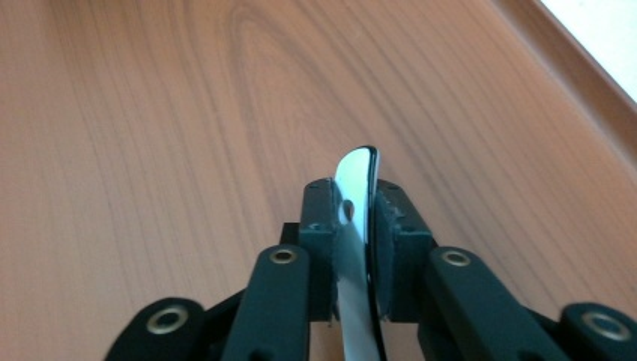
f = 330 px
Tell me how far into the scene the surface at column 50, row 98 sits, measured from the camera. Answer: 14.9 centimeters
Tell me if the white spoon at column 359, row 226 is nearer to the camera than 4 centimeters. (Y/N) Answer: N
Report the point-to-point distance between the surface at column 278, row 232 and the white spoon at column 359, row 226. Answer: 4.9 centimeters
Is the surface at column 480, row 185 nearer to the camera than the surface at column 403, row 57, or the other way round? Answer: The surface at column 480, row 185
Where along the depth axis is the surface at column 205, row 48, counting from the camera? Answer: 15.6 centimeters
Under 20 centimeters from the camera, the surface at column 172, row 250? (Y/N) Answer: Y
